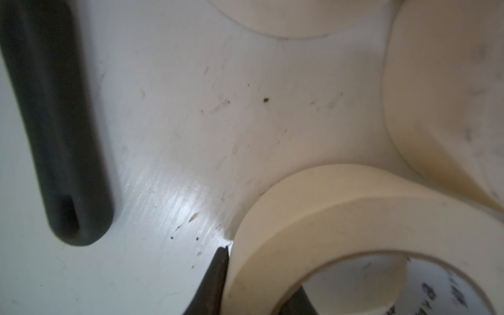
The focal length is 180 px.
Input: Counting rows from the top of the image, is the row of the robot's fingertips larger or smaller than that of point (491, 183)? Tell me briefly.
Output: The row number is larger for the robot's fingertips.
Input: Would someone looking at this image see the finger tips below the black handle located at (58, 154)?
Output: Yes.
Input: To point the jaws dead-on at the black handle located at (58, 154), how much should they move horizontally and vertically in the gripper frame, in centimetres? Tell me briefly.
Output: Go 8.4 cm to the left and 5.4 cm up.
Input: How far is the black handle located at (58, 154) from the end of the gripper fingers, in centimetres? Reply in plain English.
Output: Straight-line range from the fingertips to the black handle located at (58, 154): 10.0 cm.
